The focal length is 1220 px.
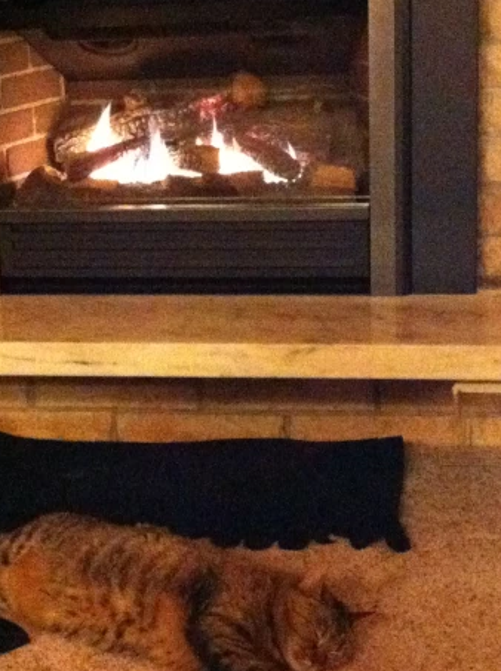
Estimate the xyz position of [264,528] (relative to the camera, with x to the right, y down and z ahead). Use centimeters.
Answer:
(2, 30, 193)

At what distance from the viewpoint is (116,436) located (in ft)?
7.55

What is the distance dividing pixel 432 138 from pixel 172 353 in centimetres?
59

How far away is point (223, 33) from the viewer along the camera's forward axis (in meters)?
2.23

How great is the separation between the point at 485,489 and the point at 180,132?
0.86 meters

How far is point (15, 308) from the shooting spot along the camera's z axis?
2.13 metres

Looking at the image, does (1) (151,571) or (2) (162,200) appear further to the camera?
(2) (162,200)

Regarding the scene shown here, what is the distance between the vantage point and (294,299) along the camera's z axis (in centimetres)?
214

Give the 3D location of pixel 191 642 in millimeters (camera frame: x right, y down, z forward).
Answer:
(-75, 391, 1548)

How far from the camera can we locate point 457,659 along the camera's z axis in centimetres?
155

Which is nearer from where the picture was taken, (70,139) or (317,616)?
(317,616)

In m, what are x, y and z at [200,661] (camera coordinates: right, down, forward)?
(-0.06, 0.41, 1.52)

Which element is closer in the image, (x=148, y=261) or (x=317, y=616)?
(x=317, y=616)

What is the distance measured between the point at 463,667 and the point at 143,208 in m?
1.03

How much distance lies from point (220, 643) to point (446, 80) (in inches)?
41.4

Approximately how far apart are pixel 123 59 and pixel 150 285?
1.42 ft

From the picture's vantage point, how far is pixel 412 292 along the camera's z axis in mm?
2167

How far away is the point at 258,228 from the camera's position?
216cm

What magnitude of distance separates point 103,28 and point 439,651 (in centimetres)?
126

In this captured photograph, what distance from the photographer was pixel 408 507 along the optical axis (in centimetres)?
200

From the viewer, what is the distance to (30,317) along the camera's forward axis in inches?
81.8
